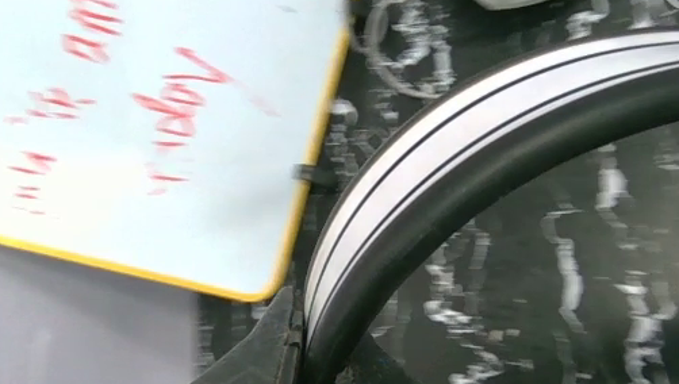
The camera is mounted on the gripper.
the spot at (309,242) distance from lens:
51 cm
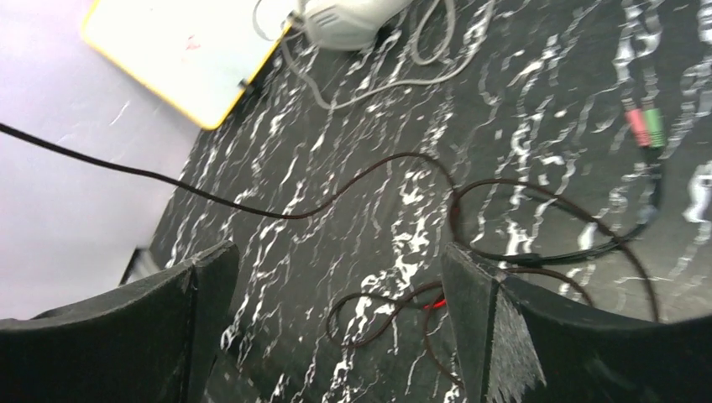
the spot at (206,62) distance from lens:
66 cm
